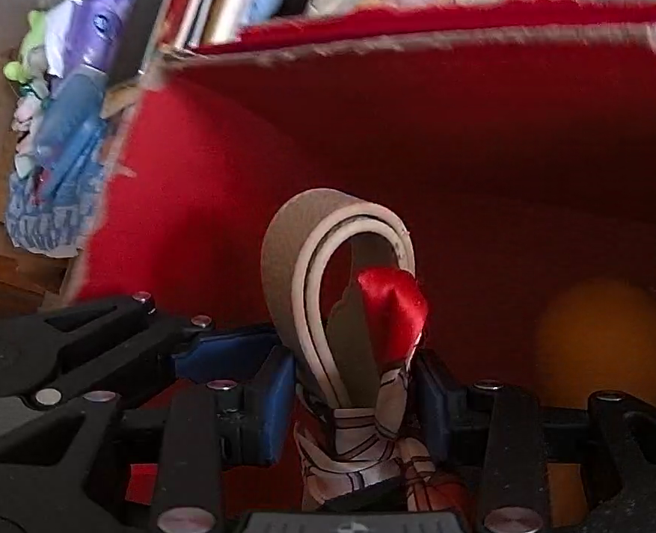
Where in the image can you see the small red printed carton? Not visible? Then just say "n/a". n/a
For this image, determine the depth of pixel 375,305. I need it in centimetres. 12.5 centimeters
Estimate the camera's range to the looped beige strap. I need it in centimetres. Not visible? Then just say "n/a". 12.8 centimeters
